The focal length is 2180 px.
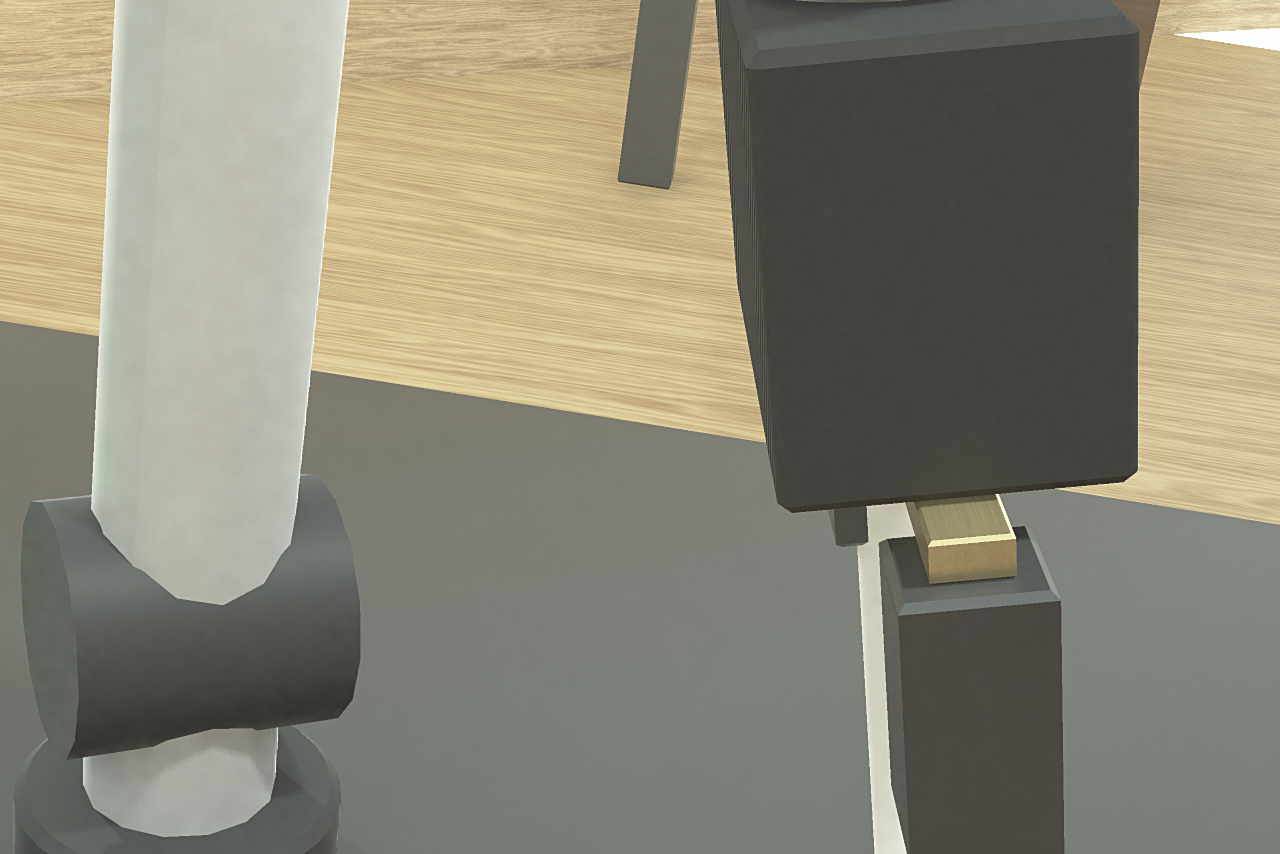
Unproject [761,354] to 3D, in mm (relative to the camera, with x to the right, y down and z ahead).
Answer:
(15, -9, 273)

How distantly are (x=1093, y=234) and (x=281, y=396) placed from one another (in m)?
0.476

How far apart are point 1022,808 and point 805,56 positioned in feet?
0.316

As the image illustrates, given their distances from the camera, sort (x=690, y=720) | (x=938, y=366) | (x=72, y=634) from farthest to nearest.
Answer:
1. (x=690, y=720)
2. (x=72, y=634)
3. (x=938, y=366)

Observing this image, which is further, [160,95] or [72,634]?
[72,634]

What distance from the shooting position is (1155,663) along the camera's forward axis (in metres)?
1.035

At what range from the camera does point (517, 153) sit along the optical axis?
3.806m

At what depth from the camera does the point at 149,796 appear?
759 millimetres

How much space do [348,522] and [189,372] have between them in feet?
1.267

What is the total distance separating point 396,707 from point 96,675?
226 mm

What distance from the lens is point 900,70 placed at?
244 millimetres

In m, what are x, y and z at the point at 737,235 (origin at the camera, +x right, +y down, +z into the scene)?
(0.014, -0.028, 0.316)

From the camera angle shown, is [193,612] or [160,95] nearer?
[160,95]

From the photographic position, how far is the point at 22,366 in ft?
3.835

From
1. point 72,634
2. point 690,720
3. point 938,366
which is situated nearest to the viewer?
point 938,366

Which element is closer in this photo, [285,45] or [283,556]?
[285,45]

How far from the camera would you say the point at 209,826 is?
2.521 ft

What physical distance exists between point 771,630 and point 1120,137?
0.780 m

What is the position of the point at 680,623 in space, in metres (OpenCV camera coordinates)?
(0.019, 0.091, 1.012)

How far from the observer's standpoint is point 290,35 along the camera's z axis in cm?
63.0

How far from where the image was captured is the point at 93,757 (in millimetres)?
768

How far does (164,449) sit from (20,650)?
26.9cm

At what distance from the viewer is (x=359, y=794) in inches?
33.91
